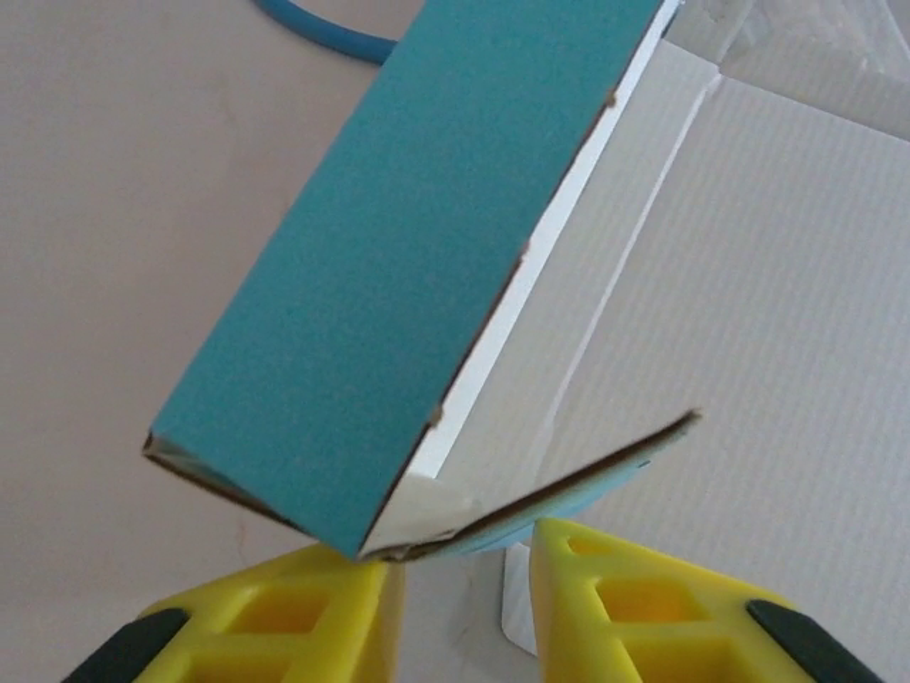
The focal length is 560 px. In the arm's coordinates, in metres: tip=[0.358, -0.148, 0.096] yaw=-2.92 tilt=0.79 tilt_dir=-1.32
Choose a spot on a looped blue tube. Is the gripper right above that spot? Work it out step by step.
Looped blue tube: pixel (361, 46)
Going straight down, the gripper lands at: (474, 543)
Gap right in the image ≈ -0.041 m
Gap up in the image ≈ 0.187 m
Image right, in the arm's axes = (cos(yaw), sin(yaw)) = (cos(-2.92), sin(-2.92)) = (-0.976, -0.220)
Image up, in the arm's axes = (-sin(yaw), cos(yaw)) = (0.220, -0.976)
Move = gap right × image right + gap up × image up = -0.041 × (-0.976, -0.220) + 0.187 × (0.220, -0.976) = (0.081, -0.173) m
Target = tip + move = (0.358, -0.148) + (0.081, -0.173) = (0.439, -0.321) m
Distance to move = √(0.081² + (-0.173)²) = 0.191 m
Lined up (within 0.02 m)? 0.191 ≥ 0.02, so no
